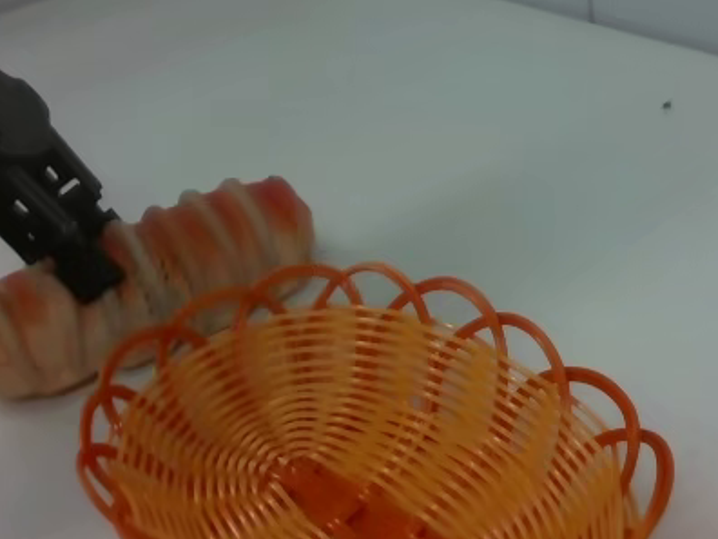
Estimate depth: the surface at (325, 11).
about 73.4 cm
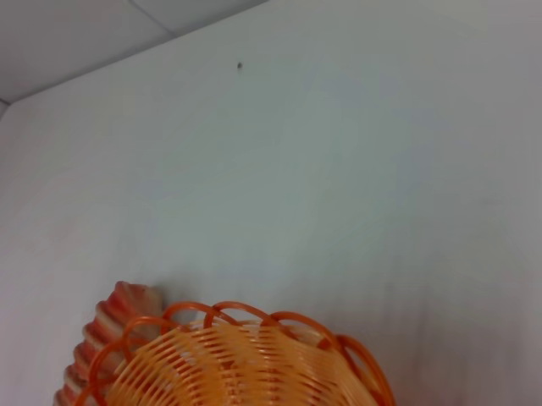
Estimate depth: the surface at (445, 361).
about 22.4 cm
